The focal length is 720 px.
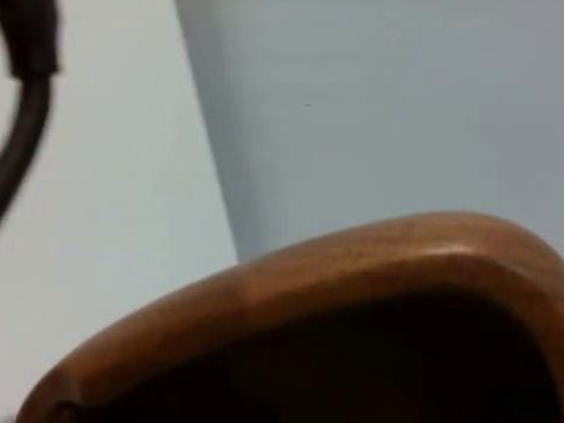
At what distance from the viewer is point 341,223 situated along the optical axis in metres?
0.56

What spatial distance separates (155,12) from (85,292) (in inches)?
8.08

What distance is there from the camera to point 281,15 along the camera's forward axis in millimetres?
508

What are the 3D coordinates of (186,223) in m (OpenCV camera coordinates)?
(-0.075, 0.009, 0.567)

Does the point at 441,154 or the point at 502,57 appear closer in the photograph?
the point at 502,57

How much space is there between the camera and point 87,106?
47.6 cm

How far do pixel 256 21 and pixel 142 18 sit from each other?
0.08 meters

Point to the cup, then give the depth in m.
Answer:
[384,277], 0.101 m

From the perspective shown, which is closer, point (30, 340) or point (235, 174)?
point (30, 340)

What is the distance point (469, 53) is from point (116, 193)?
0.25 metres

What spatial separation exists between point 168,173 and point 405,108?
0.18 meters

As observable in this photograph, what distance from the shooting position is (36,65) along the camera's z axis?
4.59 inches

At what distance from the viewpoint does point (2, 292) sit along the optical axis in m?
0.43

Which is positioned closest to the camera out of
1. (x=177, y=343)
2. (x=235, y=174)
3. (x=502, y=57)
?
(x=177, y=343)

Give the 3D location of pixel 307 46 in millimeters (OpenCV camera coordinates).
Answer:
(18, -114, 507)

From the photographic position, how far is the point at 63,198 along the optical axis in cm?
46.3

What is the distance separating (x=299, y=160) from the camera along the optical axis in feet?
1.82

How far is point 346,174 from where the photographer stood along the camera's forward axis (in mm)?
536
